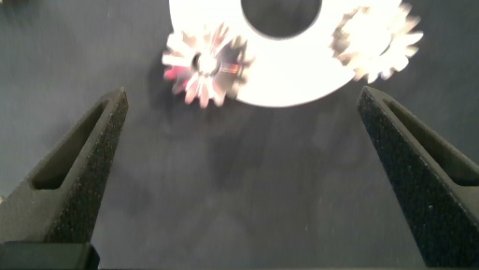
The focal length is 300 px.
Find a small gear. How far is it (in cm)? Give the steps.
Position in the image: (373, 43)
Opposite edges: (374, 7), (379, 75)
Size in pixels = √((379 - 374)² + (75 - 7)²) = 68 px
Physical size ≈ 3.6 cm
Depth = focal length · physical size / size in pixels = 300 · 3.6 / 68 = 15.9 cm
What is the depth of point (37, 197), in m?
0.07
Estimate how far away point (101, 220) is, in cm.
27.5
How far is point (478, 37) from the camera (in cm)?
18.6
